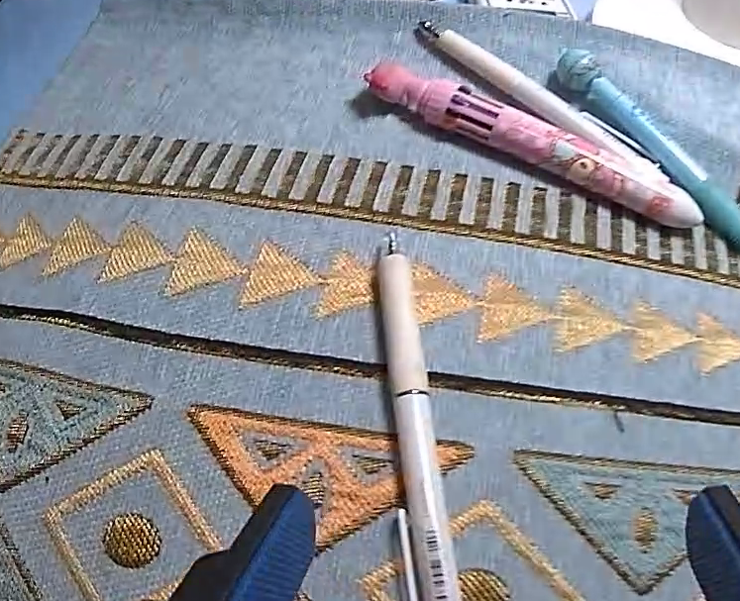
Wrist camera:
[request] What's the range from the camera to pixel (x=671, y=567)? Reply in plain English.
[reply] The range from the camera to pixel (x=671, y=567) is 0.152 m.
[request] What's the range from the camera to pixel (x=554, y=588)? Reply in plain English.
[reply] The range from the camera to pixel (x=554, y=588) is 0.151 m.
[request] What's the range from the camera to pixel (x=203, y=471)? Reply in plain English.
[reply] The range from the camera to pixel (x=203, y=471) is 0.169 m.
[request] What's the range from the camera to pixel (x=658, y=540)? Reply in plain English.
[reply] The range from the camera to pixel (x=658, y=540) is 0.157 m.
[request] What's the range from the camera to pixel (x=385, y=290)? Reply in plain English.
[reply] The range from the camera to pixel (x=385, y=290) is 0.196 m.
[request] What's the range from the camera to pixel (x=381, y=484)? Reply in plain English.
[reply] The range from the camera to pixel (x=381, y=484) is 0.168 m.
